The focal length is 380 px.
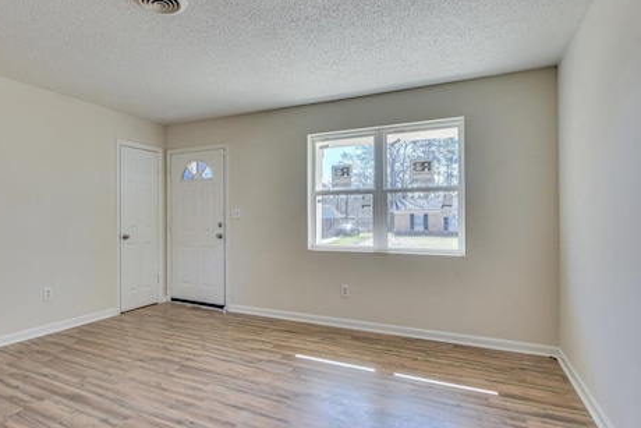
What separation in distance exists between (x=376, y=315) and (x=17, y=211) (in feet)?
11.8

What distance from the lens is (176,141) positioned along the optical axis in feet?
16.2

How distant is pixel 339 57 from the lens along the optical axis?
3015 millimetres

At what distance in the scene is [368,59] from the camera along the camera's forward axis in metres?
3.07

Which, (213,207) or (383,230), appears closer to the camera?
(383,230)

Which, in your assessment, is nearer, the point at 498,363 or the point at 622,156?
the point at 622,156

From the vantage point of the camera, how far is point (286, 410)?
225 cm

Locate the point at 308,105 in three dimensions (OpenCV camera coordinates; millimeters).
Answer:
(-160, -1191, 4209)

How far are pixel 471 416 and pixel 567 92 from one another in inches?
93.9

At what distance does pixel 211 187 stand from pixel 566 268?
3705 mm

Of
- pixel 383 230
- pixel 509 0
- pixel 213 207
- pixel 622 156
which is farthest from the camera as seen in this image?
pixel 213 207

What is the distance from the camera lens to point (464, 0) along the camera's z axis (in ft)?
7.68

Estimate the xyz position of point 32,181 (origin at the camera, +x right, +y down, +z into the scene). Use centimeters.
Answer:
(-278, -31, 333)

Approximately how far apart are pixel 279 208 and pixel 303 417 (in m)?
2.52

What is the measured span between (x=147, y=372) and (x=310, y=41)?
106 inches

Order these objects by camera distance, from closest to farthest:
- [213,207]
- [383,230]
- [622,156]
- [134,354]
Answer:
[622,156], [134,354], [383,230], [213,207]

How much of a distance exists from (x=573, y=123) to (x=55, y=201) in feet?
14.8

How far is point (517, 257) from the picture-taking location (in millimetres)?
3491

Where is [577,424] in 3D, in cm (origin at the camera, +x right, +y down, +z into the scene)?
(141, 118, 228)

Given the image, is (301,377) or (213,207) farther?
(213,207)

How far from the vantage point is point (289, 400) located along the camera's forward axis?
2.37 metres

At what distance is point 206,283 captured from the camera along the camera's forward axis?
4710mm

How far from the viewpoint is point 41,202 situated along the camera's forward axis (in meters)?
3.39
